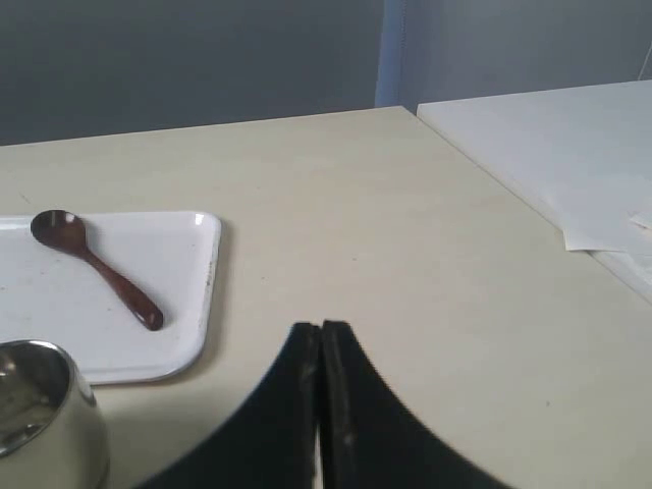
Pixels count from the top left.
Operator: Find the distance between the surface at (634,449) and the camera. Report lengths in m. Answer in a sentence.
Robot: The estimated depth of the surface at (634,449) from the camera is 0.290 metres.
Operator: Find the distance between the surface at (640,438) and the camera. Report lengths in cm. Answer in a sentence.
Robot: From where the picture was taken, the surface at (640,438) is about 29.5 centimetres away.
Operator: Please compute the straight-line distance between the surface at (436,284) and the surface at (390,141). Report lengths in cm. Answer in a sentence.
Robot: The actual distance between the surface at (436,284) and the surface at (390,141) is close to 27.1 centimetres.
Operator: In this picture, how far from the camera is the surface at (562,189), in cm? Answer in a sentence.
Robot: The surface at (562,189) has a depth from the camera of 52.0 centimetres.
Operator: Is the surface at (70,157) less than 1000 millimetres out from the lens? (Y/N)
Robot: Y
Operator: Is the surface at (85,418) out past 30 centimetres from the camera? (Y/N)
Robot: N
